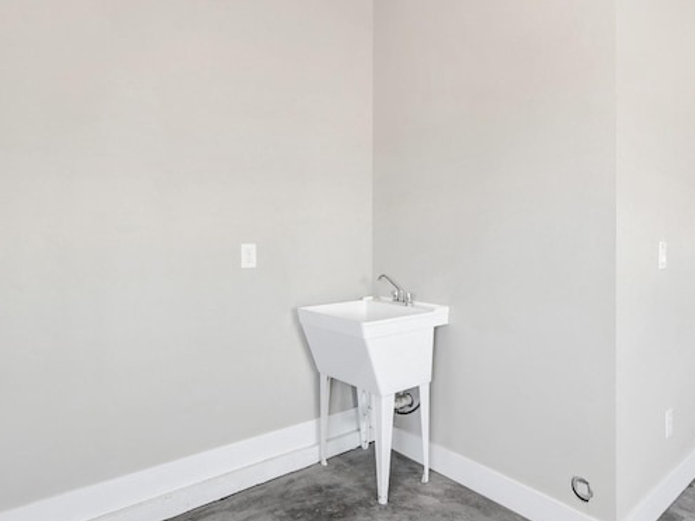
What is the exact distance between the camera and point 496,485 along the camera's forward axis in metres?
2.12

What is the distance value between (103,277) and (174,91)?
844 millimetres

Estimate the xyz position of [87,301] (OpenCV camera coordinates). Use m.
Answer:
(-1.01, 0.15, 1.97)

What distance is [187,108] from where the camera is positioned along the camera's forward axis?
2.16m

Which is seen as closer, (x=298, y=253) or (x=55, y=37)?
(x=55, y=37)

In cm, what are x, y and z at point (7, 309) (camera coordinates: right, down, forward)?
(-121, 17, 183)

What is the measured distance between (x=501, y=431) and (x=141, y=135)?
6.61 ft

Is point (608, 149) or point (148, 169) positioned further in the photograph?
point (148, 169)

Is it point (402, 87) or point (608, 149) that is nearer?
point (608, 149)

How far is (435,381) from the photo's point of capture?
244 cm

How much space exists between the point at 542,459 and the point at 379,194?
5.18ft

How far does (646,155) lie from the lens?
180cm

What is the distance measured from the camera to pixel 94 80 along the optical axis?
194cm

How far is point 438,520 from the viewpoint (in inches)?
79.8

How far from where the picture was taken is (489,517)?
79.5 inches

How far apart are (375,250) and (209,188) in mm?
1022

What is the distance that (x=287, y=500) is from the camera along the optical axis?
88.0 inches

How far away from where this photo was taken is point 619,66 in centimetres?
164

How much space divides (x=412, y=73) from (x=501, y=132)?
72 centimetres

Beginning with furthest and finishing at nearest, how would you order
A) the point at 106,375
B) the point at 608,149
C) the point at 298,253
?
the point at 298,253, the point at 106,375, the point at 608,149

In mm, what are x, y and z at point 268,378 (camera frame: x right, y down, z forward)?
(-385, 585, 2455)

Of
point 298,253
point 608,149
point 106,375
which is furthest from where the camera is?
point 298,253

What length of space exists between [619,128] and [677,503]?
5.44 feet
